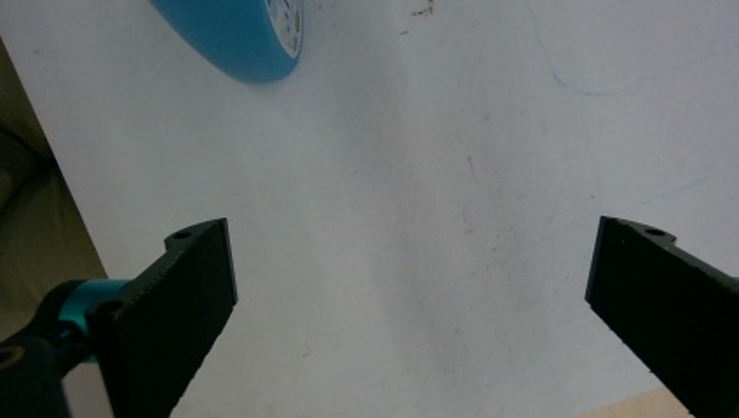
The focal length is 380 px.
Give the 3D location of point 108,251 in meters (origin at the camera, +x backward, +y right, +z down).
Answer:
(-0.232, -0.160, 0.026)

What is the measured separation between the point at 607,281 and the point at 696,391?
1.12 inches

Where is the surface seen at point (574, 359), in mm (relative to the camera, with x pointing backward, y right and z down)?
(-246, 135, 98)

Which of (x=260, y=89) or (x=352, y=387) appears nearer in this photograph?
(x=260, y=89)

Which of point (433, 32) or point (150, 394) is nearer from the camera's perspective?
point (150, 394)

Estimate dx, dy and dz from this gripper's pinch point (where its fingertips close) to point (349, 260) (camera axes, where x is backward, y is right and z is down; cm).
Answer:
(-12.2, -2.0, 2.3)

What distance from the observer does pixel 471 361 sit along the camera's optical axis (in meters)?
0.244

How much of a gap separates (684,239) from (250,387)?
29.3 cm

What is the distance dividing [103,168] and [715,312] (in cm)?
27.6

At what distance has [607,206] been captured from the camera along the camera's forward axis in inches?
9.24

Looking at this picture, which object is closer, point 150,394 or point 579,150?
point 150,394

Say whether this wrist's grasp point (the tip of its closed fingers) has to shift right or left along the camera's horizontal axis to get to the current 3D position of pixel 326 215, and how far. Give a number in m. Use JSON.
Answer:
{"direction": "left", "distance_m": 0.034}

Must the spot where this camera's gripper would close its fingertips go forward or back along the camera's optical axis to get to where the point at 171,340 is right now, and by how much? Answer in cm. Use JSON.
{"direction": "back", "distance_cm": 4.1}

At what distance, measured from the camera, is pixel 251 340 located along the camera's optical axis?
239mm

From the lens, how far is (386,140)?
22.7cm

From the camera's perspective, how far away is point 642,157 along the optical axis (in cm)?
23.2

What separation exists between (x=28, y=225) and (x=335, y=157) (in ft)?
1.034

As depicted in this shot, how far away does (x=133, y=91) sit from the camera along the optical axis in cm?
22.1

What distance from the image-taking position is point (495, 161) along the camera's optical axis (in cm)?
23.0

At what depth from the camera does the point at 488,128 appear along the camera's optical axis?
0.227 m

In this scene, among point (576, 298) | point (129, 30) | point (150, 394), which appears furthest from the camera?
point (576, 298)

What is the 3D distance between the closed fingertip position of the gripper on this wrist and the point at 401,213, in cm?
12.0

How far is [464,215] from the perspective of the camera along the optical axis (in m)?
0.233

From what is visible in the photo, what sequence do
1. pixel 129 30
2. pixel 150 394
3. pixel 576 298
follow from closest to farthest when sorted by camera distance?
pixel 150 394, pixel 129 30, pixel 576 298

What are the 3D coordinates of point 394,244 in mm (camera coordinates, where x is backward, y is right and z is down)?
(-234, 17, 22)

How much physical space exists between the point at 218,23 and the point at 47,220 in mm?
327

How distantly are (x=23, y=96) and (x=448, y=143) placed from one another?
39.5 cm
